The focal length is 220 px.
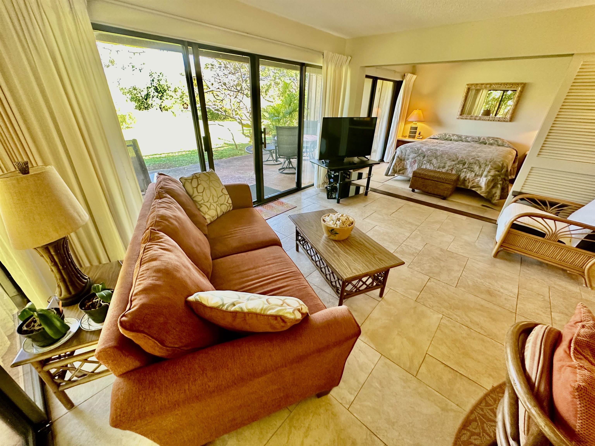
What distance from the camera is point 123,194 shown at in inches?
79.5

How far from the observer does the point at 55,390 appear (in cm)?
110

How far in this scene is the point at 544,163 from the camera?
2.55 m

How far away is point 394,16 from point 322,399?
374 centimetres

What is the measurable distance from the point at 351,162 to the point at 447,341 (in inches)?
115

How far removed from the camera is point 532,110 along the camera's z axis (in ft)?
15.0

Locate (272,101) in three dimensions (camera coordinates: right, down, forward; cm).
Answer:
(-35, -171, 312)

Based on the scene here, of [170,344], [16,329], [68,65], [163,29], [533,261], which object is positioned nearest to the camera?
[170,344]

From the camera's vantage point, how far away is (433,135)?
552 centimetres

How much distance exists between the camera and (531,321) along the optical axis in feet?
5.70

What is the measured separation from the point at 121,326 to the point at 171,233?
0.61 metres

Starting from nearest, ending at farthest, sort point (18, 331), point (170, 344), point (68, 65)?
point (170, 344) → point (18, 331) → point (68, 65)

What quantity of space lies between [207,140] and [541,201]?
397 centimetres

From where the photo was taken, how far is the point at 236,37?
2391 mm

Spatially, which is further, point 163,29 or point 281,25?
point 281,25

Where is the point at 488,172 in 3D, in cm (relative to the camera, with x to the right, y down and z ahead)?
(311, -82, 362)

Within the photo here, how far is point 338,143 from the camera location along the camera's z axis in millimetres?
3646

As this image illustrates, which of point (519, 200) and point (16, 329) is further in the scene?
point (519, 200)

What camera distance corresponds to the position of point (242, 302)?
854mm

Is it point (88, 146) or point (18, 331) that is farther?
point (88, 146)

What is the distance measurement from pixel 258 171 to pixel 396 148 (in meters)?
4.59

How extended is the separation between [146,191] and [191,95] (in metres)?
1.20

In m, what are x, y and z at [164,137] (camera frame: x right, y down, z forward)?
(-1.38, -0.89, 2.31)
